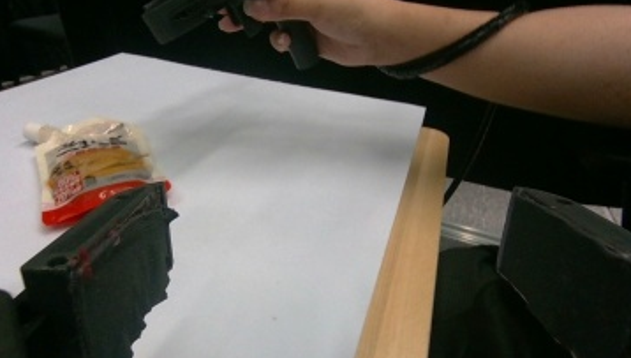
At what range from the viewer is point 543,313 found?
0.269 feet

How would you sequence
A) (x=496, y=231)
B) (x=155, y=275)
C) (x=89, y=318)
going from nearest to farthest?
(x=89, y=318) → (x=155, y=275) → (x=496, y=231)

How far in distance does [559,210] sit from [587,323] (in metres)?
0.022

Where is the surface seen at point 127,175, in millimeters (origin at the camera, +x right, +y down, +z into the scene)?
(-150, -3, 299)

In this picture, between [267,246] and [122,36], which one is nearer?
[267,246]

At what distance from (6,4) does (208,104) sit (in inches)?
88.71

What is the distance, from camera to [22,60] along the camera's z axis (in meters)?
2.112

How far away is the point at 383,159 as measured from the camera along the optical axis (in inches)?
15.65

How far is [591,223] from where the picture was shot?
77 mm

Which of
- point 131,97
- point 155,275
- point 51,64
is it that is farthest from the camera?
point 51,64

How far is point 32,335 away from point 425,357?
0.217m

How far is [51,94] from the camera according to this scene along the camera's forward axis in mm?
468

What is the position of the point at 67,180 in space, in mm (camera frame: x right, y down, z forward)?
(-194, 1, 290)

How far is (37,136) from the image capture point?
0.351 metres

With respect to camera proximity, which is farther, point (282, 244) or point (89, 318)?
point (282, 244)

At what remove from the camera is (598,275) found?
0.069 m

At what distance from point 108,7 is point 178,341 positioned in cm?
148.8

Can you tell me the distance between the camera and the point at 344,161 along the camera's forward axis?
0.388m

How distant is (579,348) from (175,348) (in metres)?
0.185

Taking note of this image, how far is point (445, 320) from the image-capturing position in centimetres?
26.4

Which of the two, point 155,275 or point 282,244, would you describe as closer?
point 155,275

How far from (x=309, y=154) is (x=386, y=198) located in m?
0.099

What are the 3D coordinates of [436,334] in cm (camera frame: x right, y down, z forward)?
(8.1, 10.4, 25.6)
